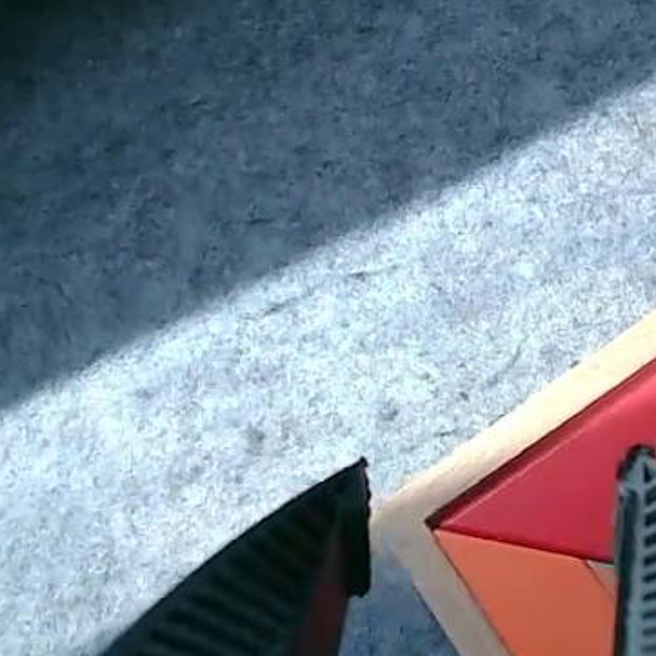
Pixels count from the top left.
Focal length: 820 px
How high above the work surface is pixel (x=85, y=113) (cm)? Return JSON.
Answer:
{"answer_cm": 0.0}
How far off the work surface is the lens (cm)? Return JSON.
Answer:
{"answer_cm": 19.9}
